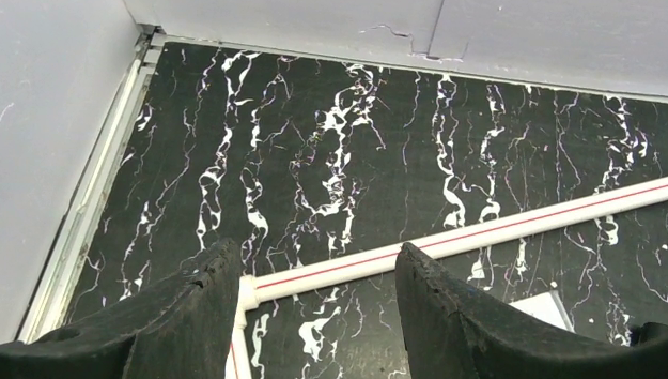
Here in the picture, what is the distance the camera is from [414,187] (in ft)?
1.743

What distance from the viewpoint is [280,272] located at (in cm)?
46.8

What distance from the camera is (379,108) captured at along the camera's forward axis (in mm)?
576

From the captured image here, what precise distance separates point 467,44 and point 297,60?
0.705ft

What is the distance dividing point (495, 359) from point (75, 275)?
0.521 metres

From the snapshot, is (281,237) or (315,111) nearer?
(281,237)

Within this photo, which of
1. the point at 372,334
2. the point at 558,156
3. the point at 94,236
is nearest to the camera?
the point at 372,334

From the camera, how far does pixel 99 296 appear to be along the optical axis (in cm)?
47.4

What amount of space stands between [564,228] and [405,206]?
0.177m

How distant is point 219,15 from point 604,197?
1.674 feet

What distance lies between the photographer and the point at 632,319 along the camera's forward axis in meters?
0.474

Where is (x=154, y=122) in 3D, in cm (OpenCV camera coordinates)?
(-22.1, -8.2, 56.3)

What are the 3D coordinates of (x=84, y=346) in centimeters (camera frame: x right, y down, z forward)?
(-3.6, 2.3, 6.5)

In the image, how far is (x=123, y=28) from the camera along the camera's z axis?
2.016ft

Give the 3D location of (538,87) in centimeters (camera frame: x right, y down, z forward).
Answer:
(26.0, -13.0, 59.3)

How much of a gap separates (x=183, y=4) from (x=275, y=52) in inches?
5.13

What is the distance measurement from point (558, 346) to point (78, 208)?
588 mm

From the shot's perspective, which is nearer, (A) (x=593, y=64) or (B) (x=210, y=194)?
(B) (x=210, y=194)

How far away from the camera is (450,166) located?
21.40 inches

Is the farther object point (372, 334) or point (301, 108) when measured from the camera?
point (301, 108)

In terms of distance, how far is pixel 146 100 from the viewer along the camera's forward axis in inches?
22.68

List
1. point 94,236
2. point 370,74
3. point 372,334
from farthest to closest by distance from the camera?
1. point 370,74
2. point 94,236
3. point 372,334

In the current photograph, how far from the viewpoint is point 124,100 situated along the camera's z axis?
595mm
